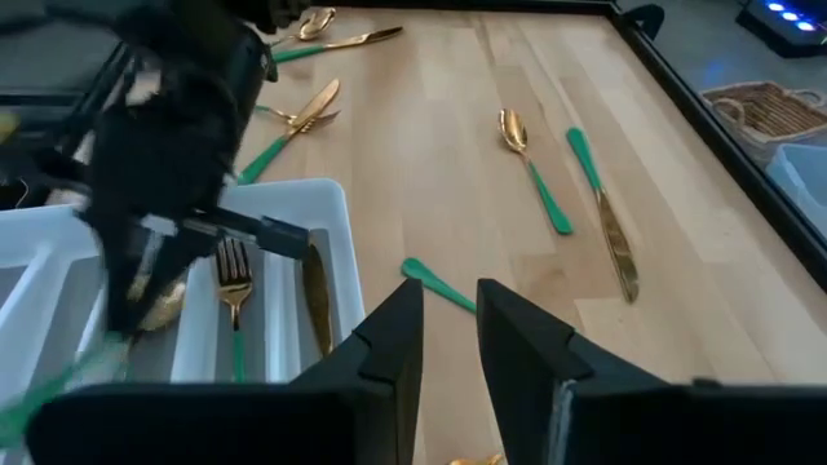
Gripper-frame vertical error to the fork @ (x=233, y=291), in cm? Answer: 10.6 centimetres down
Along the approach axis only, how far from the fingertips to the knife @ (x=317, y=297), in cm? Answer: Roughly 20.4 centimetres
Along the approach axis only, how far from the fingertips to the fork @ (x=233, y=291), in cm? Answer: Roughly 20.3 centimetres
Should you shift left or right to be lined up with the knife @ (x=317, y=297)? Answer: Left
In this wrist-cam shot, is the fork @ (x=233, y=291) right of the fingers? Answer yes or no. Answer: No
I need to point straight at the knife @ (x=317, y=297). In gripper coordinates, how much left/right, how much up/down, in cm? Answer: 8.8 centimetres to the left, then 11.3 centimetres down
